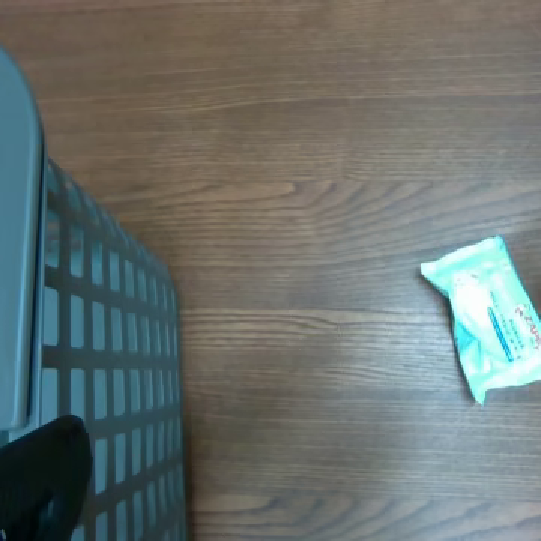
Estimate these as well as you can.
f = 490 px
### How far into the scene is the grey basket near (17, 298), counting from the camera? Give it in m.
0.170 m

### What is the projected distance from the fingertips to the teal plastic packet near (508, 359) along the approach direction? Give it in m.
0.261 m

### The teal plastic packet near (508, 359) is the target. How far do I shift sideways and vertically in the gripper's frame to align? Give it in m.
right by 0.141 m, down by 0.171 m

